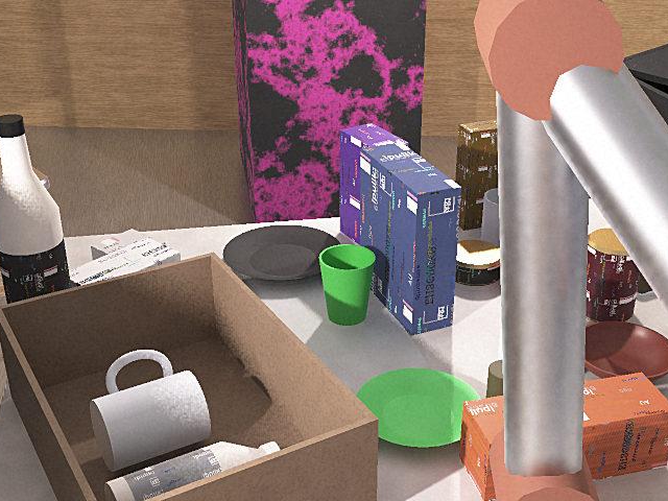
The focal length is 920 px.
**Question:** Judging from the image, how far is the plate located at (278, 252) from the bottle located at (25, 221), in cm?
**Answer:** The 3D distance between the plate located at (278, 252) and the bottle located at (25, 221) comes to 42.6 centimeters.

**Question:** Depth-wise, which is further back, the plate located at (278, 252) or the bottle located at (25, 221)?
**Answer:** As for the plate located at (278, 252) and the bottle located at (25, 221), the farther away is the plate.

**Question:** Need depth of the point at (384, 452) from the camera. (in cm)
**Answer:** The z-distance from the camera to the point at (384, 452) is 98.5 centimeters.

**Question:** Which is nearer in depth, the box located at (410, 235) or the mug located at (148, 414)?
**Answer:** Checking the box located at (410, 235) against the mug located at (148, 414), the one with less depth is the mug.

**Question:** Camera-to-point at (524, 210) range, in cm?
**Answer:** Measured from the camera, the point at (524, 210) is 64.2 centimeters away.

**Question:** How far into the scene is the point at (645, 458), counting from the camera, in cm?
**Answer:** Looking through the camera, the point at (645, 458) is about 94.6 centimeters away.

